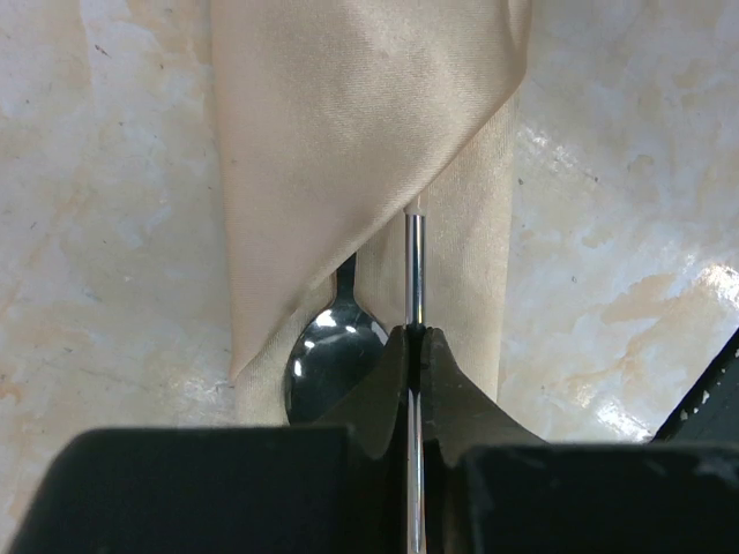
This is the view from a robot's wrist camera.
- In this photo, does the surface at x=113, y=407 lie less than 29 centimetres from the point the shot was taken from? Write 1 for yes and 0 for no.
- 1
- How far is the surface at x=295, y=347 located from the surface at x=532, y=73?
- 11.5 centimetres.
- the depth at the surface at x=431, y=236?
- 15.9 centimetres.
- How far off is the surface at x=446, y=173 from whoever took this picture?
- 15.6 centimetres.
